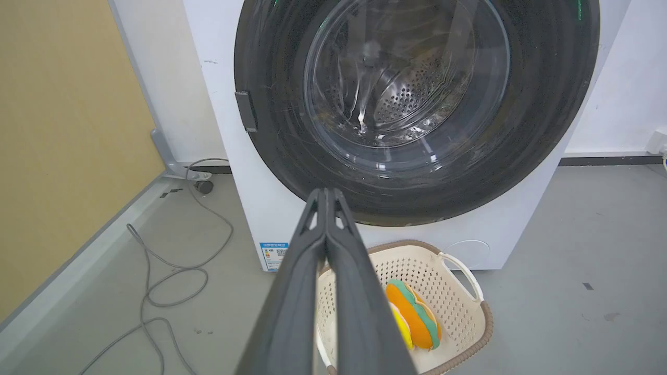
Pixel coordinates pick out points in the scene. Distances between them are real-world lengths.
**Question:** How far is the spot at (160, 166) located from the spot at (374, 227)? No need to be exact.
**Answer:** 925 millimeters.

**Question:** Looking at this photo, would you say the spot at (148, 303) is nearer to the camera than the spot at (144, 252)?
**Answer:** Yes.

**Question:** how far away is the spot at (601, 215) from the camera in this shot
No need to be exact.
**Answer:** 774 millimeters.

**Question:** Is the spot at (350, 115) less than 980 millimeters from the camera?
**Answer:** Yes.

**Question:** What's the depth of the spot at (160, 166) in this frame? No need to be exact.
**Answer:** 1015 millimeters.

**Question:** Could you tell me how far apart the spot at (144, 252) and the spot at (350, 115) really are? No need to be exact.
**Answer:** 792 millimeters.

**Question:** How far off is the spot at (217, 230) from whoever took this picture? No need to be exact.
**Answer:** 846 millimeters.

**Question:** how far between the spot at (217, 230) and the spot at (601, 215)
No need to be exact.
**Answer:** 1258 millimeters.

